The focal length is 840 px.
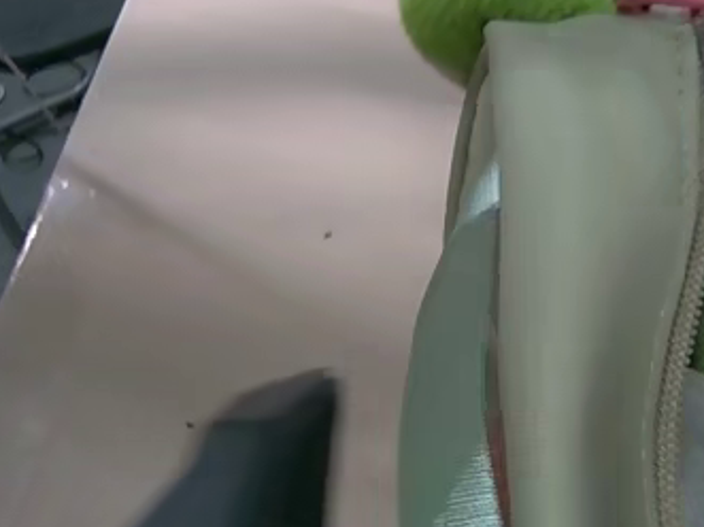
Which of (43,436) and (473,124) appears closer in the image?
(473,124)

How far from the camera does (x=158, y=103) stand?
378 millimetres

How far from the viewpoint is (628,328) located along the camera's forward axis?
0.106 meters

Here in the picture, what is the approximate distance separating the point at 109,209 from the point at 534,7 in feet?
0.669

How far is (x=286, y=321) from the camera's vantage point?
29.2cm

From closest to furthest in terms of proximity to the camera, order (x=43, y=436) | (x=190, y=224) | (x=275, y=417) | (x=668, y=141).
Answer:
(x=275, y=417)
(x=668, y=141)
(x=43, y=436)
(x=190, y=224)

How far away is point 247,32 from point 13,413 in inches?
9.07

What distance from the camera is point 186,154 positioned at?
1.164ft

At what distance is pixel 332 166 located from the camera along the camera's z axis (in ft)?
1.159

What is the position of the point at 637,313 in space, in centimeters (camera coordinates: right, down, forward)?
(3.8, 0.7, 10.7)

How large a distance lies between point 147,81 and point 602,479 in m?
0.332

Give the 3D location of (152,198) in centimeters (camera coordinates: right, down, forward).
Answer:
(-7.5, -2.4, 33.4)

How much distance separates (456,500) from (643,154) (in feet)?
0.189

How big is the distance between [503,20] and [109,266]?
0.190 metres

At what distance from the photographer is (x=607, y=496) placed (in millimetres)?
96

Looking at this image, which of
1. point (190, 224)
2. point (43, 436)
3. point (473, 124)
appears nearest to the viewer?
point (473, 124)

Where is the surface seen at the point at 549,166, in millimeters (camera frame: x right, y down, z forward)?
(29, -14, 122)

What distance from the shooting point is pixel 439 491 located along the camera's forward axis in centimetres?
11.7

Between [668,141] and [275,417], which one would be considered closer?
[275,417]

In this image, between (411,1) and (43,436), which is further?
(43,436)

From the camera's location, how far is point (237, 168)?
1.143 feet

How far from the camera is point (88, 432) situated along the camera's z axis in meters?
0.260
